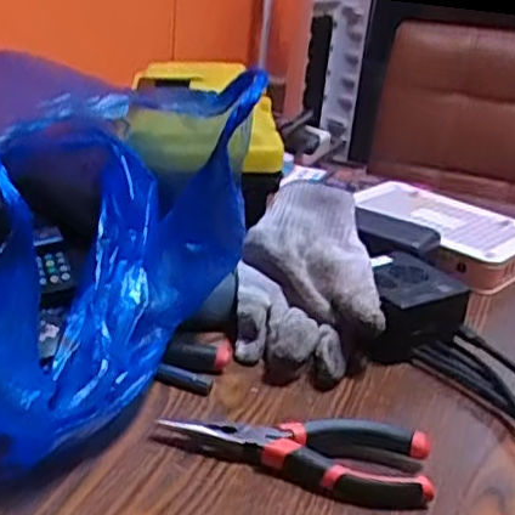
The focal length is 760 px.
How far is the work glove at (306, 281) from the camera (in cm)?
56.7
